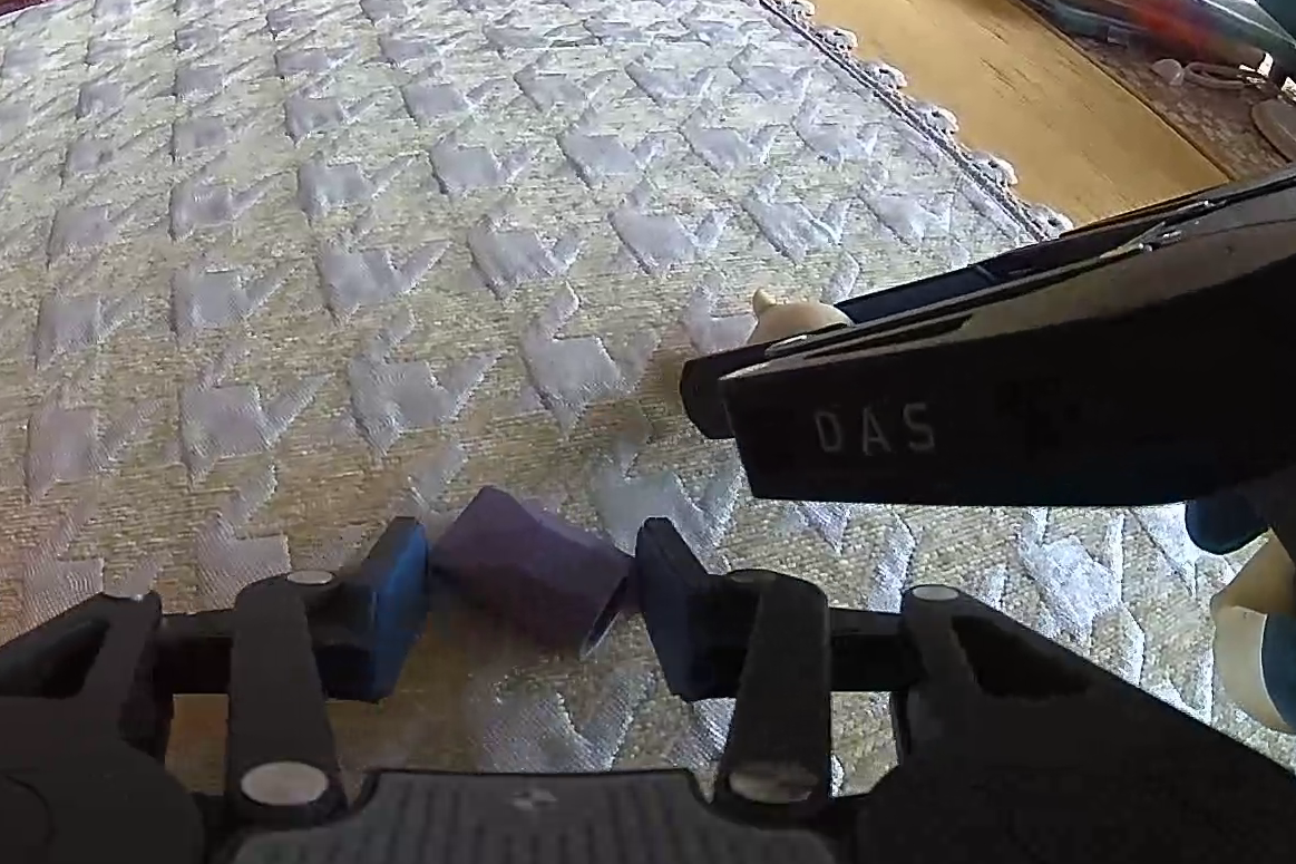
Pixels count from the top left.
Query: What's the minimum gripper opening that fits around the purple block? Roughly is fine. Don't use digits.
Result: two centimetres
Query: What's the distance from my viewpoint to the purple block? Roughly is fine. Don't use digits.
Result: fifteen centimetres
